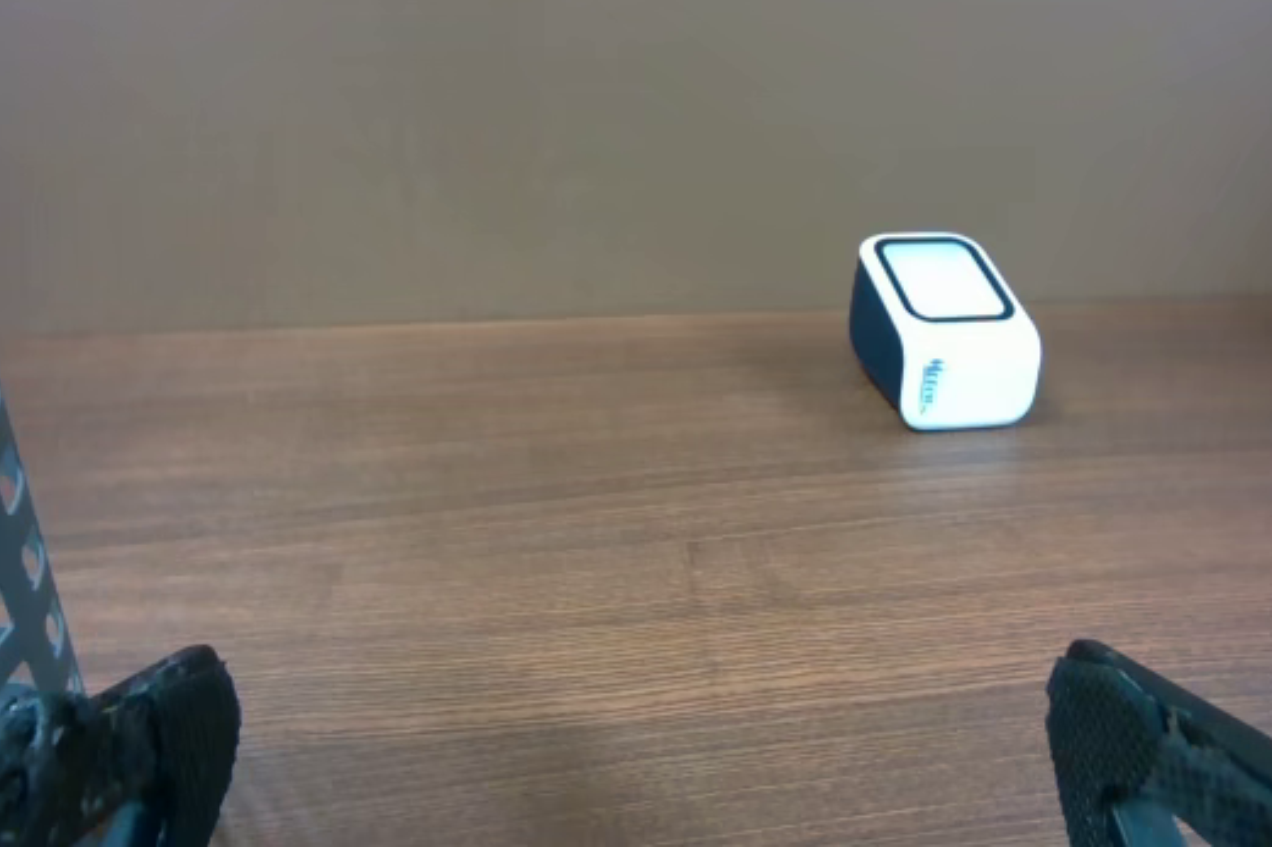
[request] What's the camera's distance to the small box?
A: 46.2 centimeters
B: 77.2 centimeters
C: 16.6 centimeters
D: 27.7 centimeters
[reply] A
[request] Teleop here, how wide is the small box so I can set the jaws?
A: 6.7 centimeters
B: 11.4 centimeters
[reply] B
